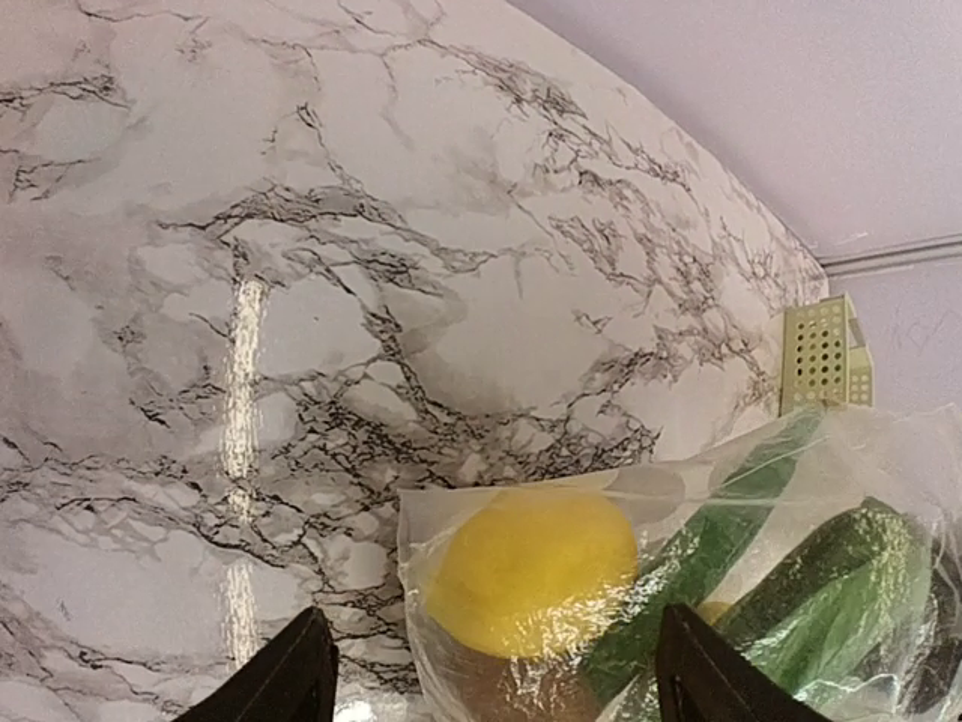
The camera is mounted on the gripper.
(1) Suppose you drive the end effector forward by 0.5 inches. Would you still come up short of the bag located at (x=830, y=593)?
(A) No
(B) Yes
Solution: (B) Yes
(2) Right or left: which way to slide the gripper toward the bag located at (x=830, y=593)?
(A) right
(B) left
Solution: (A) right
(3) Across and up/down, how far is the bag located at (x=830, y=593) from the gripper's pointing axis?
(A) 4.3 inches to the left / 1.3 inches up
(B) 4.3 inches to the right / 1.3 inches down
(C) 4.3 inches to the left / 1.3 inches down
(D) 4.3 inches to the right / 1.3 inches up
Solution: (B) 4.3 inches to the right / 1.3 inches down
